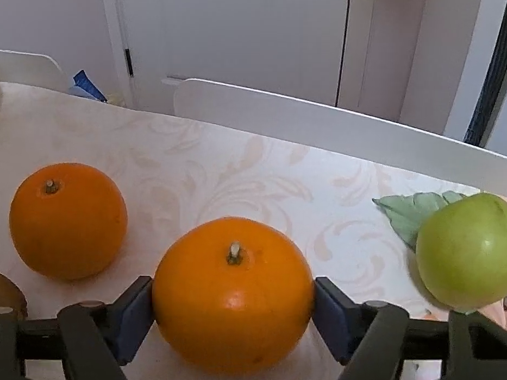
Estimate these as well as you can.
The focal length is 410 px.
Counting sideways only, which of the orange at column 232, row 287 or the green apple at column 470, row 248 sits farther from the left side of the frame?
the green apple
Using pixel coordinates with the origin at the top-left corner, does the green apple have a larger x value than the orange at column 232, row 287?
yes
